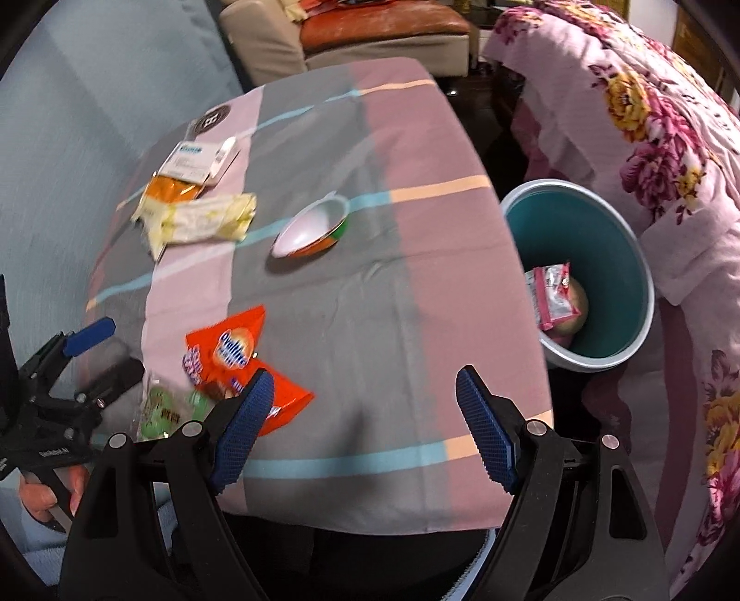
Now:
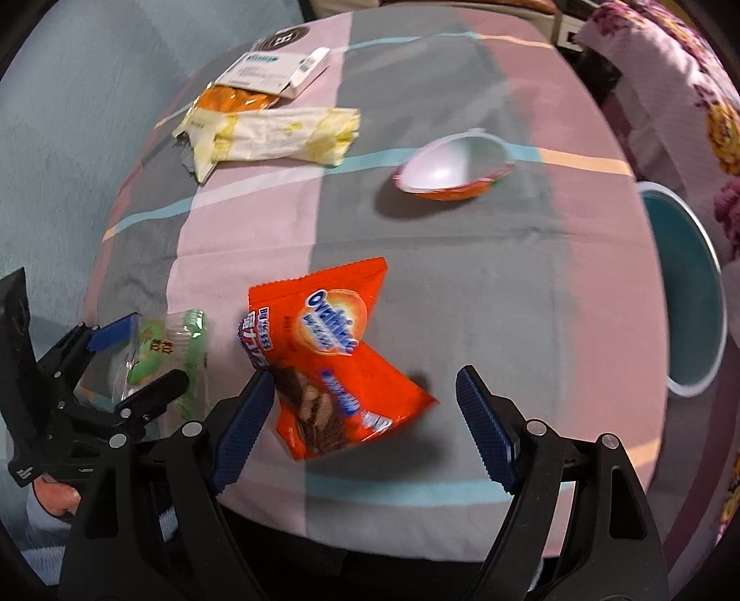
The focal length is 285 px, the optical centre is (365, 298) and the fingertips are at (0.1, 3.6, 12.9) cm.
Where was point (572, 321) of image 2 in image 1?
[415, 326]
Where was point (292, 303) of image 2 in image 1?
[211, 341]
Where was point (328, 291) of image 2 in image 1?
[231, 330]
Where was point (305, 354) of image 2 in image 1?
[221, 371]
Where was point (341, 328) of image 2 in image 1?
[237, 352]
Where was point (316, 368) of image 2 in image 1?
[228, 378]
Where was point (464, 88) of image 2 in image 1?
[335, 153]
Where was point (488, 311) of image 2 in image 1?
[342, 329]
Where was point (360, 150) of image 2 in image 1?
[257, 225]
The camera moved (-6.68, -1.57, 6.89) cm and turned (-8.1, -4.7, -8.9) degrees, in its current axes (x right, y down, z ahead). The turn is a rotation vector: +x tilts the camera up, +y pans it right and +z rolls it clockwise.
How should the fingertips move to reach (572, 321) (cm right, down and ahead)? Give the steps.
Match in image 1: (415, 326)
Lens distortion: too large to triangulate
Depth ≈ 12.9 cm
Right of the camera ≈ 11.6 cm
Down from the camera ≈ 1.3 cm
Offset = (right, down, depth) − fingertips = (11.6, 1.3, 12.9) − (0.1, 3.6, 12.9) = (11.5, -2.3, 0.0) cm
If I closed now, would that point be between the fingertips? no
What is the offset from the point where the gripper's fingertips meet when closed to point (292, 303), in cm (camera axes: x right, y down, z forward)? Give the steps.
Match in image 1: (211, 341)
Lens distortion: too large to triangulate
Depth ≈ 12.0 cm
Right of the camera = (x − centre x) × depth / focal length = (292 − 365) × 12.0 / 285 = -3.1 cm
Down from the camera = (y − centre y) × depth / focal length = (303 − 298) × 12.0 / 285 = 0.2 cm
Offset = (right, down, depth) − fingertips = (-3.1, 0.2, 12.0) − (0.1, 3.6, 12.9) = (-3.2, -3.4, -0.9) cm
If I closed now, would that point be between the fingertips? no
